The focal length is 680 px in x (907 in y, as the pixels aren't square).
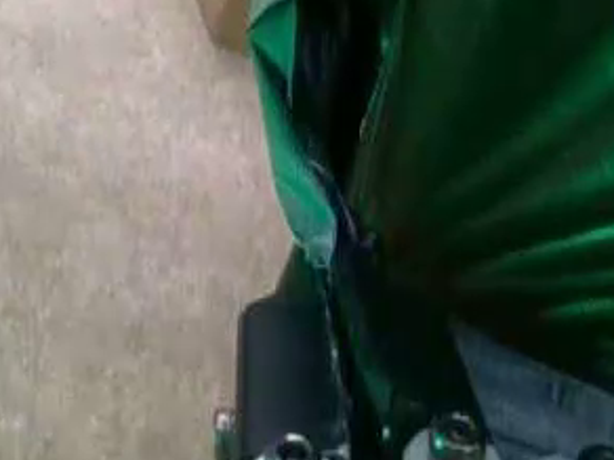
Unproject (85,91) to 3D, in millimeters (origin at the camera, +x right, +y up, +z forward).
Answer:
(-140, 65, 422)

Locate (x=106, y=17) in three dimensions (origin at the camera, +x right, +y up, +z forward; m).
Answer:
(-0.139, 0.109, 0.464)

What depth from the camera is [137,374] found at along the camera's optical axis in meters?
0.347

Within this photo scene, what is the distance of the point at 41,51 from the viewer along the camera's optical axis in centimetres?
41.6

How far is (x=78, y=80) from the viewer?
423 millimetres

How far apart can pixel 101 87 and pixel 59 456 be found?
7.73 inches

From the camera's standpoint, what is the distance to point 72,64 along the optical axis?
42.6 centimetres

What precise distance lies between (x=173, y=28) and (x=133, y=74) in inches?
2.30

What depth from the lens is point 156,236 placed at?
0.399 meters

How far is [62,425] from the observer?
31.0 centimetres

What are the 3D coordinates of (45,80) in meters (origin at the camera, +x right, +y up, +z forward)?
(-0.161, 0.068, 0.407)

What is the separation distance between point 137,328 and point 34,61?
14.8cm

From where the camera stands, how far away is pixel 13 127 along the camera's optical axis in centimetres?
37.8

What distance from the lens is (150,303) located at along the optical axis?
14.71 inches

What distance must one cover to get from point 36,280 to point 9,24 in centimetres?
14.3

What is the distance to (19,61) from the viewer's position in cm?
40.3
